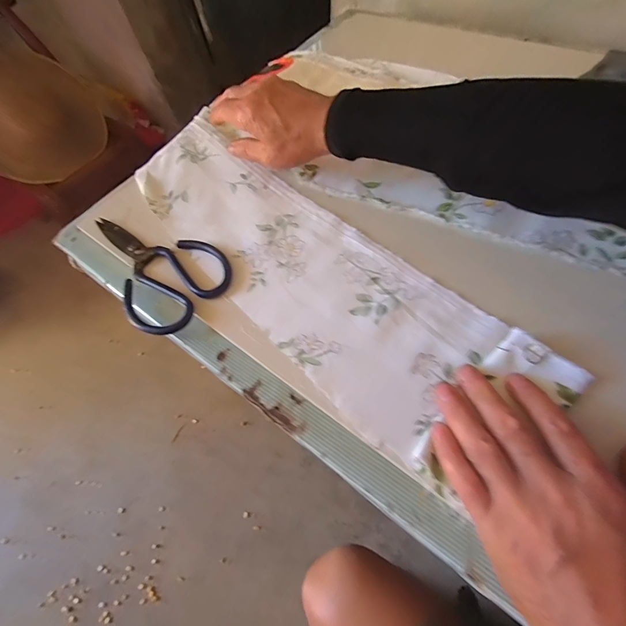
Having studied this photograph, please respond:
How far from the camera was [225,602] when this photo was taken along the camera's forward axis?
2.426 feet

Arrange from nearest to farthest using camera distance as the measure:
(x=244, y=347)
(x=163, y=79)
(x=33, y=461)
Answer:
(x=244, y=347), (x=33, y=461), (x=163, y=79)

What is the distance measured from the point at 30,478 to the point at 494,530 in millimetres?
1152

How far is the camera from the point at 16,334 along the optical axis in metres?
1.178

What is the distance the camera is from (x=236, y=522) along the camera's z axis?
80.6 cm

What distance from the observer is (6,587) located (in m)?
0.779

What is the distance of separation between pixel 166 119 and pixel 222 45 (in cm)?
42.7

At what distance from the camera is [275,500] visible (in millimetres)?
825

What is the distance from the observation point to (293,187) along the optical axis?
40.2 centimetres

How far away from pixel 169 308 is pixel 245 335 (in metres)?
0.094

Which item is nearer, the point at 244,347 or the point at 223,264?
the point at 244,347

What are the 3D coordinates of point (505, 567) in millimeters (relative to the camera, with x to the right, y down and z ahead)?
(108, 143, 193)

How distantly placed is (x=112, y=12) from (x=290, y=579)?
6.532ft

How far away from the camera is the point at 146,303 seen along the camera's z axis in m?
0.359

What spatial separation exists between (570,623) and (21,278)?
5.731 ft

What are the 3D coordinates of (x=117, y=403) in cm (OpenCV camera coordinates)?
(-56.7, 26.2, 99.7)

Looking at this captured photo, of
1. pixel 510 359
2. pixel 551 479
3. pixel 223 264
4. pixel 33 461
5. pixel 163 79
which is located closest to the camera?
pixel 551 479

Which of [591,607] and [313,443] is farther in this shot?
[313,443]

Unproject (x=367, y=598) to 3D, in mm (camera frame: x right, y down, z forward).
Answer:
(57, 297, 357)

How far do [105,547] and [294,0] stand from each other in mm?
2367

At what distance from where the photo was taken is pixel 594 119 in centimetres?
22.0

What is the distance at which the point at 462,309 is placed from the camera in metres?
0.295

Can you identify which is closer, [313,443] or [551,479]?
[551,479]
